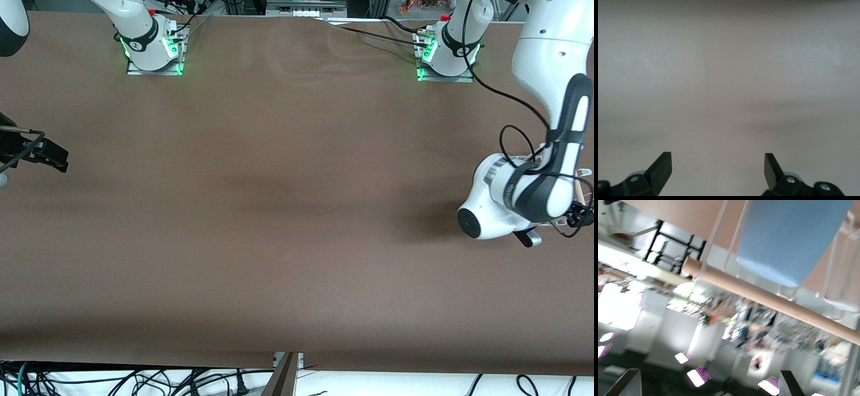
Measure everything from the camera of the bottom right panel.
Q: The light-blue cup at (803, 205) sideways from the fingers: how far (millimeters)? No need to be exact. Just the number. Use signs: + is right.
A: +61
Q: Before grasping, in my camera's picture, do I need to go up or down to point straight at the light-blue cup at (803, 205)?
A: up
